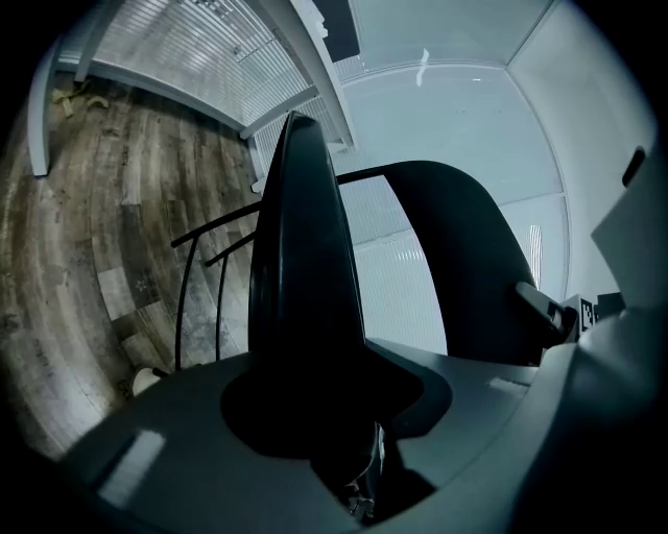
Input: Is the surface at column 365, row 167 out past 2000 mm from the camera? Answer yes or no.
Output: no
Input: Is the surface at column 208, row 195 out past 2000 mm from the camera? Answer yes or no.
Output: no
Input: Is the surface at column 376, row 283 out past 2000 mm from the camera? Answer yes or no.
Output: no
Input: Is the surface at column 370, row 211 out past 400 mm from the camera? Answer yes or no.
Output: yes
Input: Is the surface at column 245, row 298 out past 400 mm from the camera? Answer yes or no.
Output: yes
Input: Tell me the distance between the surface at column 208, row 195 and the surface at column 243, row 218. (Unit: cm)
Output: Around 24.9 cm, point to point.
